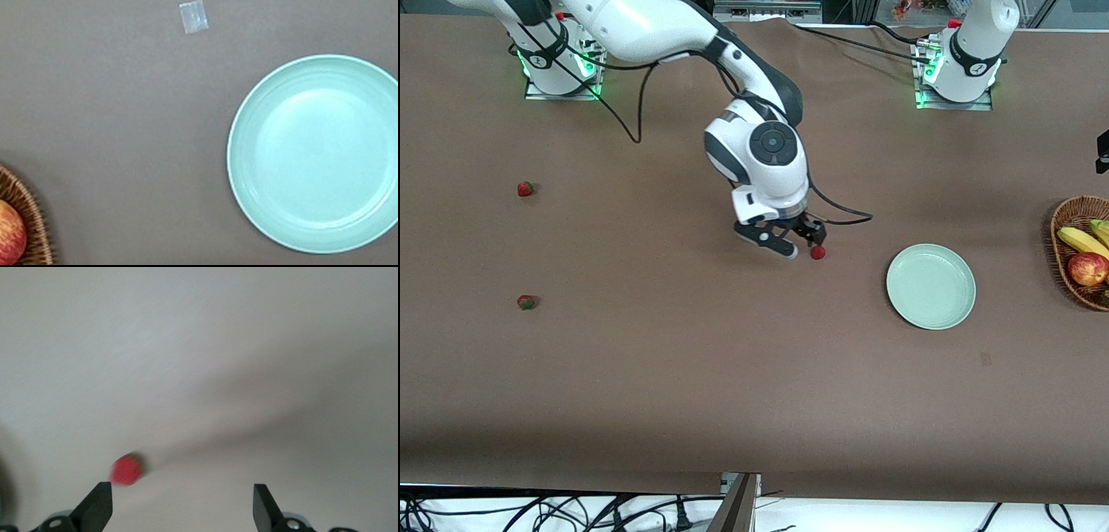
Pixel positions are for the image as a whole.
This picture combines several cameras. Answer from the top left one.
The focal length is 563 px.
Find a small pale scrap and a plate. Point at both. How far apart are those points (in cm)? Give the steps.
Small pale scrap: at (194, 16), depth ≈ 56.7 cm
Plate: at (329, 154), depth ≈ 57.4 cm
Offset in the image plane ≈ 19.6 cm
Depth offset = 57.4 - 56.7 = 0.7 cm
Straight-line distance = sqrt(offset in the image plane^2 + depth offset^2) = sqrt(19.6^2 + 0.7^2) = 19.6 cm
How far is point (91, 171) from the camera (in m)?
0.59
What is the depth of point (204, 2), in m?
0.56
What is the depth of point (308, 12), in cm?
56.0
